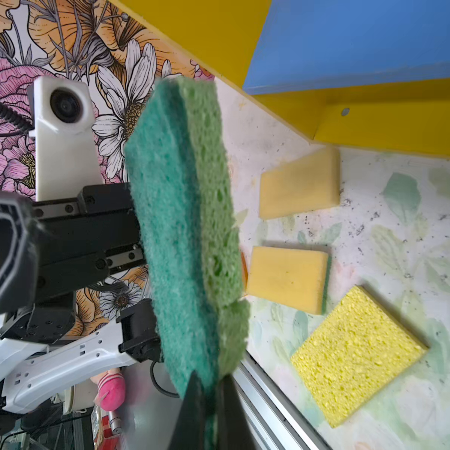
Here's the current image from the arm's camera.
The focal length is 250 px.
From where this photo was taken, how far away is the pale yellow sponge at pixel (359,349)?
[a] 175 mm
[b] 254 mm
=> [b] 254 mm
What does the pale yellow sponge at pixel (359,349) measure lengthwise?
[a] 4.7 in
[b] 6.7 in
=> [a] 4.7 in
